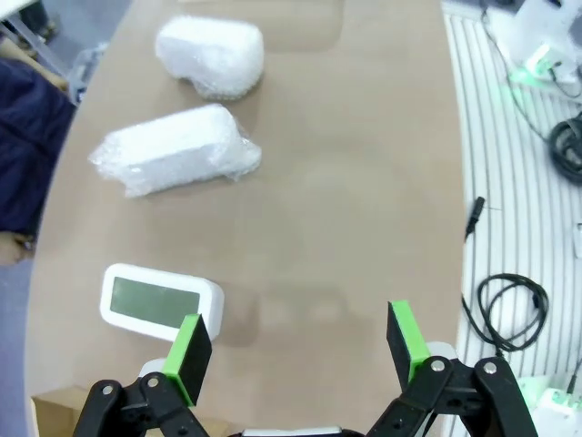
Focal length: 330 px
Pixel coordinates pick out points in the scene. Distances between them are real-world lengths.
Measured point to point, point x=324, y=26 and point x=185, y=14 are 250 millimeters apart.
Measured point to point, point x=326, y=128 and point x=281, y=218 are 128 millimeters apart.
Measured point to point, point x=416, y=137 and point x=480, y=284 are 263 millimeters apart.
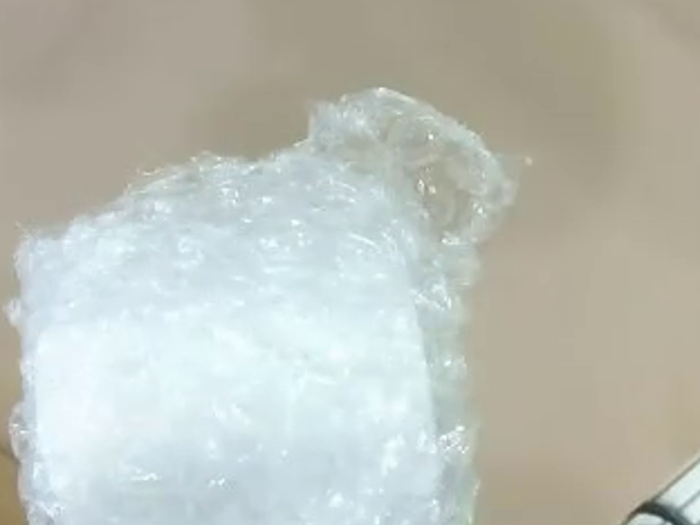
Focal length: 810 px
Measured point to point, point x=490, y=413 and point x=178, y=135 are 259 millimeters apart.
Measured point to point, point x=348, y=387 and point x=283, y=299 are 12 millimeters apart.
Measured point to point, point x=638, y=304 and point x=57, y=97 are 369 millimeters apart.
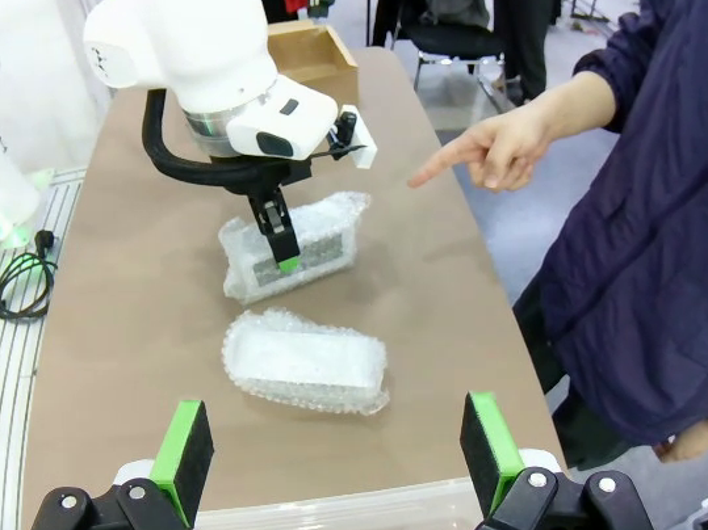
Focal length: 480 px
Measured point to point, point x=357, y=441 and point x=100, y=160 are 640 millimeters apart.
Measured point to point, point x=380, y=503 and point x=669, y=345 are 365 millimeters apart.
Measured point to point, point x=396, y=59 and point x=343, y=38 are 2072 millimeters apart.
